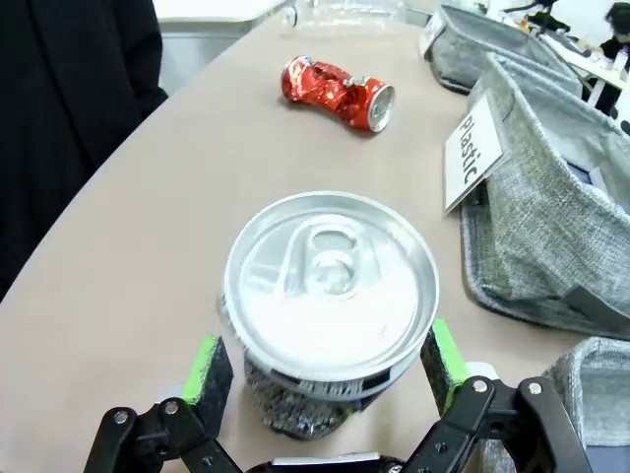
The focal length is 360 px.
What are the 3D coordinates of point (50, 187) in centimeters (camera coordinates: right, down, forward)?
(-28.5, -5.9, 30.6)

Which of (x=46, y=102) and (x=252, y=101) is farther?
(x=252, y=101)

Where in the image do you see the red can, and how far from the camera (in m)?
(337, 91), 0.359 m

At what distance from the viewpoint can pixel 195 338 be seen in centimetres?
20.7

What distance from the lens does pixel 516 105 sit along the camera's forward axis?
0.23 meters

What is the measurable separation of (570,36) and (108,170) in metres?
2.57

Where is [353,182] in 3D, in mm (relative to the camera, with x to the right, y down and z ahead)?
(33, -53, 310)

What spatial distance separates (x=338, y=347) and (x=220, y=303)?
0.530 feet

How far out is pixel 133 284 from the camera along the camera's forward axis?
227mm

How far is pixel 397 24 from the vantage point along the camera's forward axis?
2.272 feet

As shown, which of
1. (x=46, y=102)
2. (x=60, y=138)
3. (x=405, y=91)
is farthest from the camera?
(x=405, y=91)

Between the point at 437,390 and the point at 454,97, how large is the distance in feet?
1.50

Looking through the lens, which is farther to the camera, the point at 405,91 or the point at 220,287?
the point at 405,91

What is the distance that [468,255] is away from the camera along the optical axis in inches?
10.07

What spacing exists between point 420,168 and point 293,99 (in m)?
0.16

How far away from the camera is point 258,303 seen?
0.08 meters

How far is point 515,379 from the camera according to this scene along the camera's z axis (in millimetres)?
201

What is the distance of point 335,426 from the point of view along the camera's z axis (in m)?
0.17
